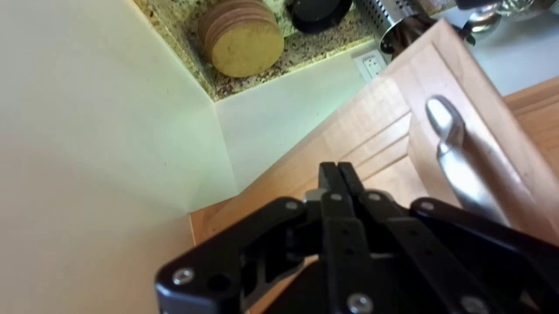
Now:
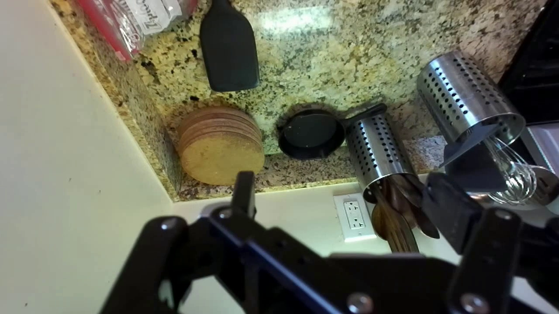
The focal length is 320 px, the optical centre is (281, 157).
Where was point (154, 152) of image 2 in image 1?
[189, 57]
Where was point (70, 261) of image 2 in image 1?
[173, 142]
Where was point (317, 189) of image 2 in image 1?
[336, 56]
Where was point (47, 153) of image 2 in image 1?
[128, 61]
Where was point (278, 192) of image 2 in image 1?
[302, 68]
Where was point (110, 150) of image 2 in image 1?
[159, 58]
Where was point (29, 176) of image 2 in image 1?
[127, 79]
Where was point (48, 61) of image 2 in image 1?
out of view
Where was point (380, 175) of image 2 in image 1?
[392, 23]
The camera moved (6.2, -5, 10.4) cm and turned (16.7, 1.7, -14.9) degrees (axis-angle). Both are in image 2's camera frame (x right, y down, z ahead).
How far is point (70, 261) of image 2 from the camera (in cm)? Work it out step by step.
In image 1: (173, 142)
Lens distortion: small
With the camera's turn undone = (173, 142) rotated by (-16.7, -1.7, 14.9) degrees = (156, 206)
Parallax in x = 156 - 70 = 86 px
Pixels from centre = 156 - 281 = -125 px
Depth = (focal length * move right - pixels from centre * move ahead) / parallax = (320 * 6.2 - (-125) * 10.4) / 86 = (1984 - (-1300)) / 86 = 3284 / 86 = 38.2 cm
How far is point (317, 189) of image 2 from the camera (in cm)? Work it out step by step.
In image 1: (336, 56)
Lens distortion: small
With the camera's turn undone = (336, 56) rotated by (-16.7, -1.7, 14.9) degrees = (336, 167)
Parallax in y = 167 - 189 = -22 px
Pixels from centre = 167 - 157 = 10 px
Depth = (focal length * move down - pixels from centre * move ahead) / parallax = (320 * (-5) - 10 * 10.4) / (-22) = (-1600 - 104) / (-22) = -1704 / (-22) = 77.5 cm
